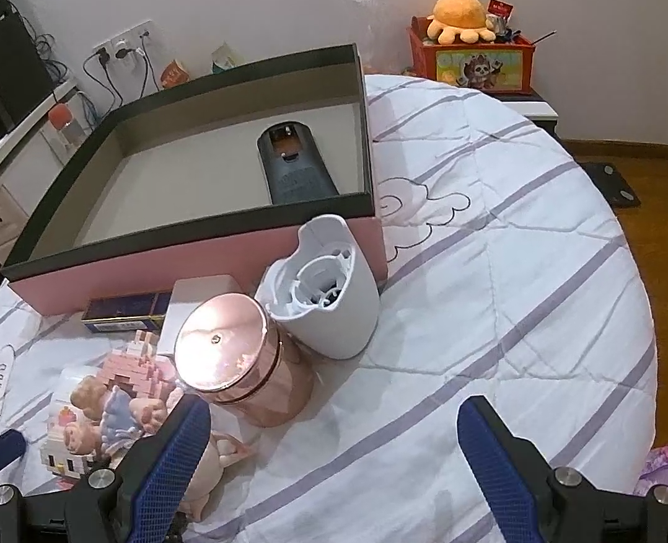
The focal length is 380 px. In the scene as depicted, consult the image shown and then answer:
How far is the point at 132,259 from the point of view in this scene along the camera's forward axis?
0.200 meters

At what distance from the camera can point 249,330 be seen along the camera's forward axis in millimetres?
143

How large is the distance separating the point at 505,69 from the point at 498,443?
1081 mm

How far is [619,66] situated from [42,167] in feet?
6.556

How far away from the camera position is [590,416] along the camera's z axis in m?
0.135

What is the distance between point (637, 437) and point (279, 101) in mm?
389

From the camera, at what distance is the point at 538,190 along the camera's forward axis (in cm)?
22.9

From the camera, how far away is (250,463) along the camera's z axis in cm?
15.6

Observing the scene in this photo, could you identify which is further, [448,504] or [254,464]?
[254,464]

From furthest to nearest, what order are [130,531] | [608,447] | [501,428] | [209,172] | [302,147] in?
[209,172] → [302,147] → [608,447] → [501,428] → [130,531]

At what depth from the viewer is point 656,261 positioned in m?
0.938

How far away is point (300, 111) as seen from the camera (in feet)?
1.146

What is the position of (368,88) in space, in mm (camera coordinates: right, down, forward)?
(35, -190, 364)

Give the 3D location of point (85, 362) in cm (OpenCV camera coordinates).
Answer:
(-16.6, 5.8, 21.1)

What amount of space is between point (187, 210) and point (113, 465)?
204 millimetres

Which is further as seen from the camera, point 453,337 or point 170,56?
point 170,56

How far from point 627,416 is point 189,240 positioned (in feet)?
0.776

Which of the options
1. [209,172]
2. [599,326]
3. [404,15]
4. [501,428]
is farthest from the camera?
[404,15]

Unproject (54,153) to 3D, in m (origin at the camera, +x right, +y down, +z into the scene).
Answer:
(-0.887, -0.399, 0.944)

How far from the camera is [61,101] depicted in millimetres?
965

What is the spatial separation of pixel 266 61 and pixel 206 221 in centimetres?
23.1

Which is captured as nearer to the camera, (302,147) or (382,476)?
(382,476)

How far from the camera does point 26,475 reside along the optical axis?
16.0cm
